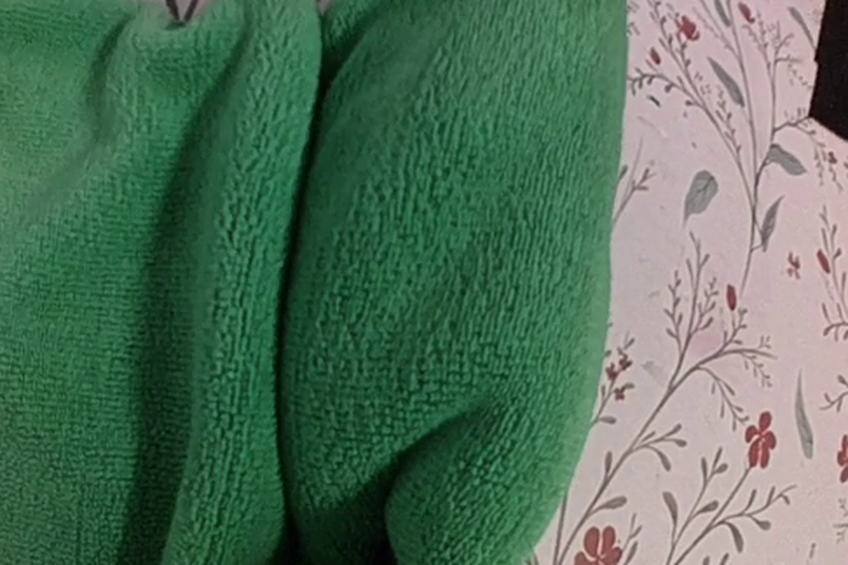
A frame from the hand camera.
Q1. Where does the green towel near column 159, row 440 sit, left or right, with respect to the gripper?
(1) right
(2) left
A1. 2

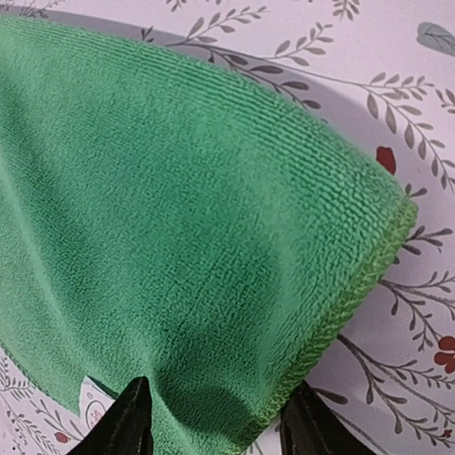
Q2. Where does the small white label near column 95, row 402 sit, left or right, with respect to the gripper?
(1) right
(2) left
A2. 2

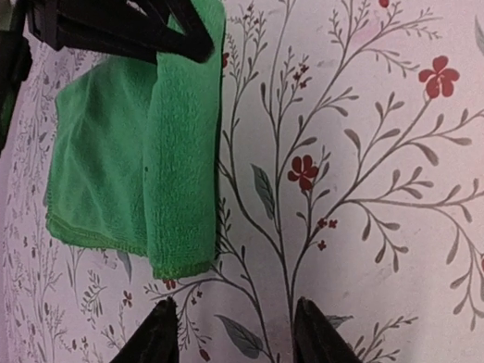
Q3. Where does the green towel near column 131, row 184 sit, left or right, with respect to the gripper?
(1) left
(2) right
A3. 1

